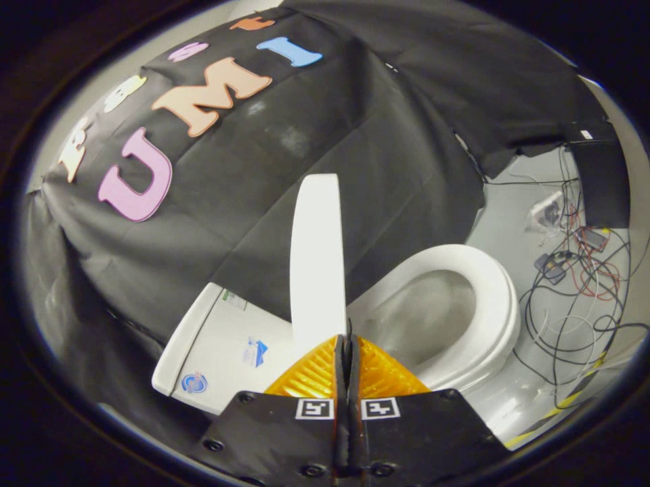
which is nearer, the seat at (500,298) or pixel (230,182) seat at (500,298)
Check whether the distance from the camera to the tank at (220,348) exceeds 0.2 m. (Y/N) Y
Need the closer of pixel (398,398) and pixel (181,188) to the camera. pixel (398,398)
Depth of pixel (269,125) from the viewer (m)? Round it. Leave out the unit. 0.61
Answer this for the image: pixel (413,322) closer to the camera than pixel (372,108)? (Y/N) Y
